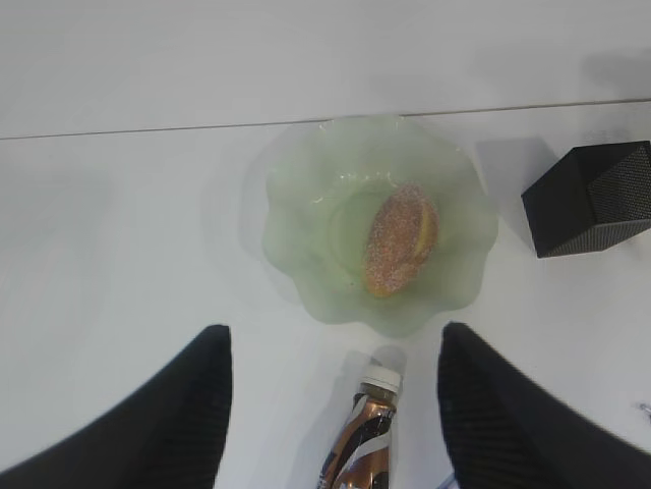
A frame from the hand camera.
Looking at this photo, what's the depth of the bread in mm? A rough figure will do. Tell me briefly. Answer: 450 mm, roughly.
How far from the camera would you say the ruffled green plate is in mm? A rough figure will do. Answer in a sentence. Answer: I'd estimate 519 mm.
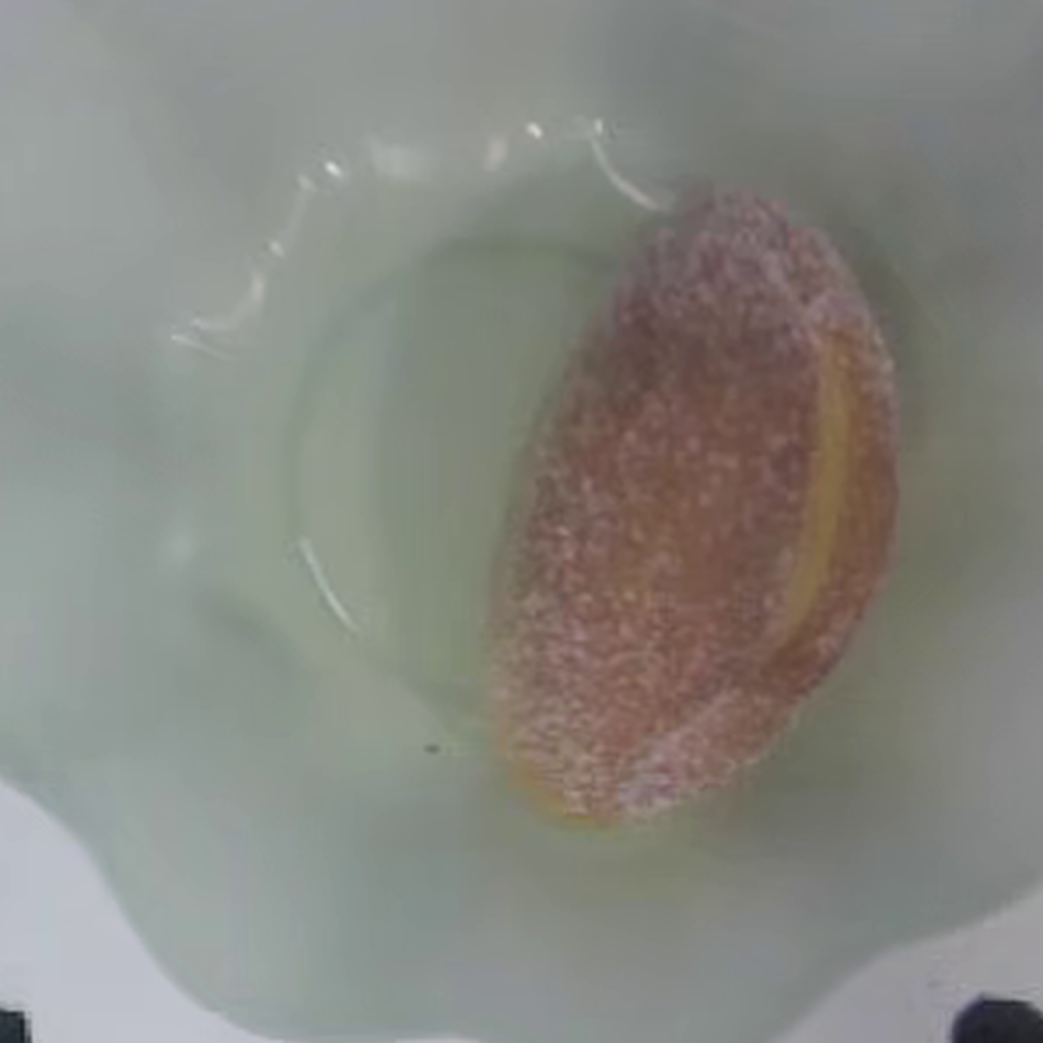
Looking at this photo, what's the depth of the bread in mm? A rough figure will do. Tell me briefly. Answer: 279 mm, roughly.
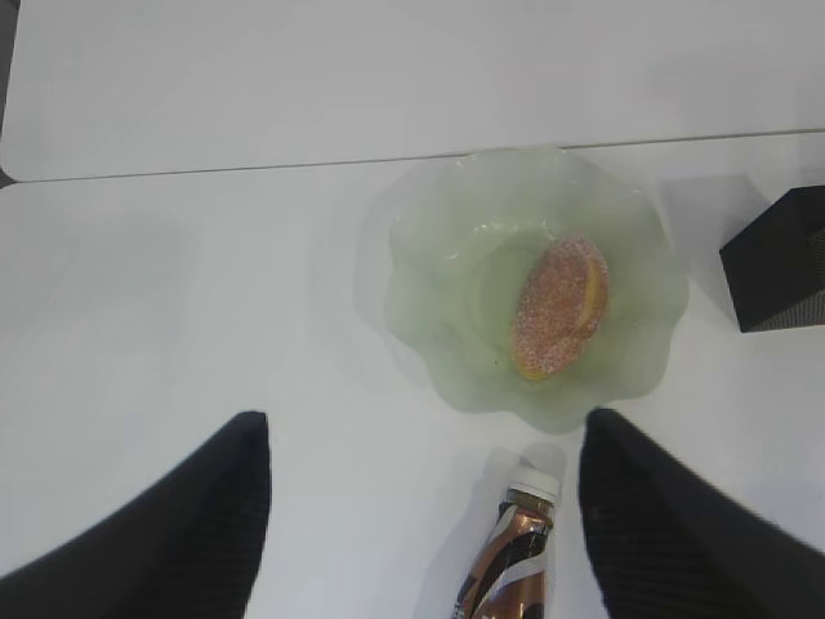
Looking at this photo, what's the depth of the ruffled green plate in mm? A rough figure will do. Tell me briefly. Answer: 518 mm, roughly.
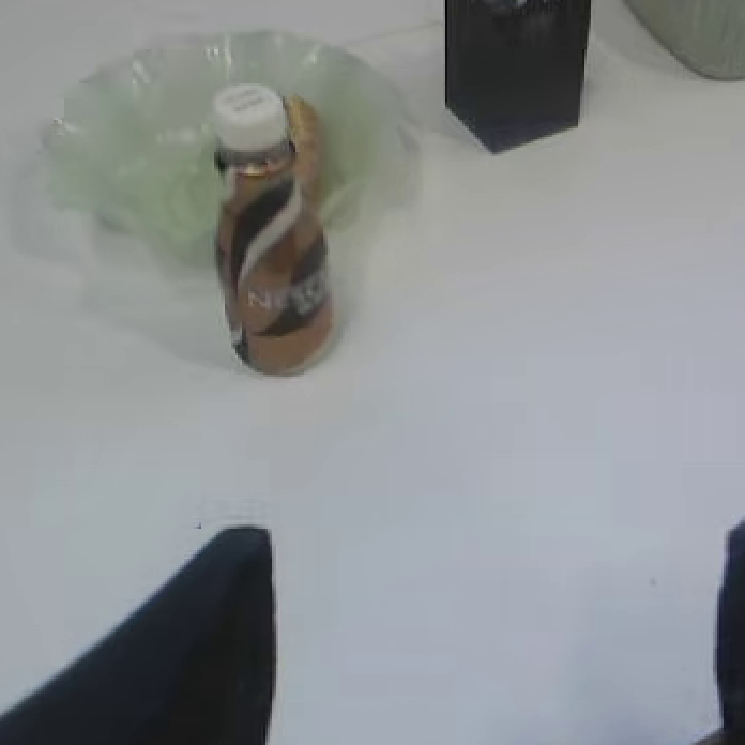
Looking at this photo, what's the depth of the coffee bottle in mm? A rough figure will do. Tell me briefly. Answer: 515 mm, roughly.
